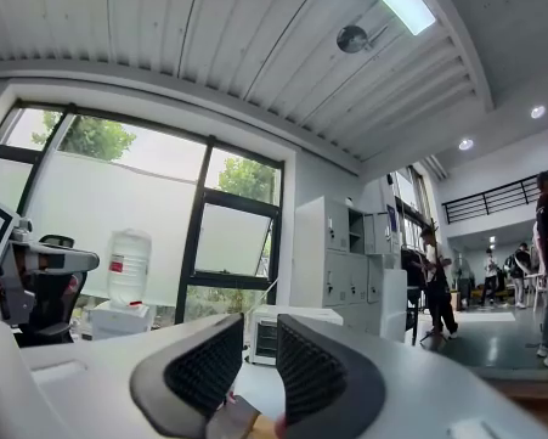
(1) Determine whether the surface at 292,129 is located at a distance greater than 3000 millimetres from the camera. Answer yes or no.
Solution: No
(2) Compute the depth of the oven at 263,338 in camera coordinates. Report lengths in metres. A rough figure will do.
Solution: 0.78 metres
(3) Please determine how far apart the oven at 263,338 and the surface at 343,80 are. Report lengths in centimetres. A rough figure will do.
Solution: 207 centimetres
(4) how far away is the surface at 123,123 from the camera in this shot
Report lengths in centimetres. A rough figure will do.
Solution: 145 centimetres
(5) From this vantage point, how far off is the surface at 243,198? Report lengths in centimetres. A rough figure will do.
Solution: 192 centimetres
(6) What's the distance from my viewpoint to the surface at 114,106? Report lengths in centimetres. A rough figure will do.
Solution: 130 centimetres
